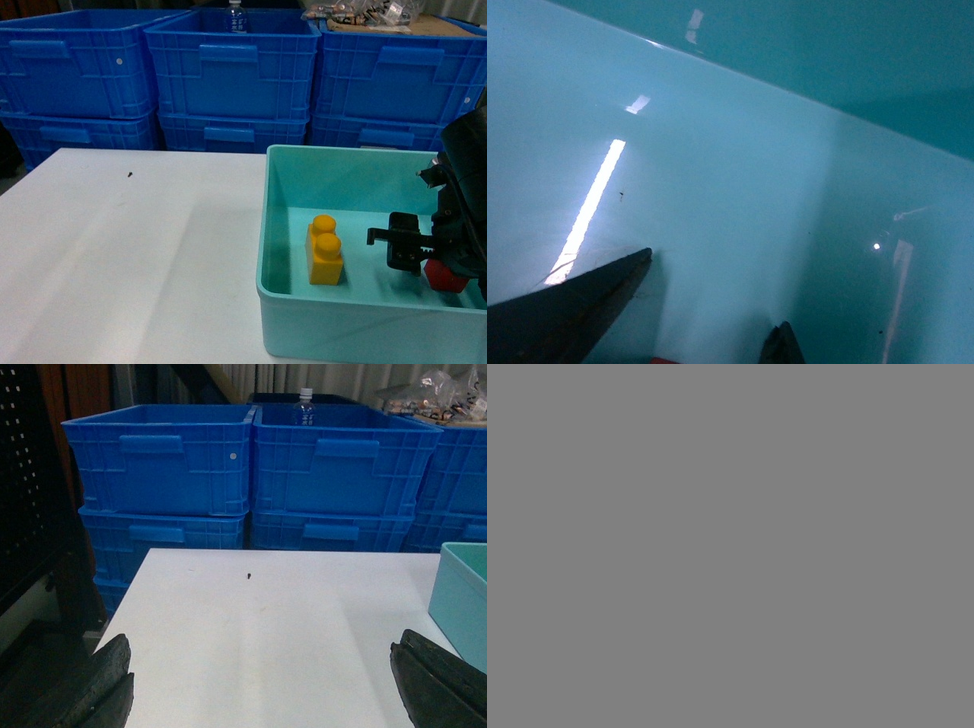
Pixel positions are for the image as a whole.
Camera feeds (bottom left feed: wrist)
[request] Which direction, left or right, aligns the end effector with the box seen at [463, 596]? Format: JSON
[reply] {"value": "right"}
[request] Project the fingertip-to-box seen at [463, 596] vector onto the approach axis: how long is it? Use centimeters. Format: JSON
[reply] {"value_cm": 21.9}
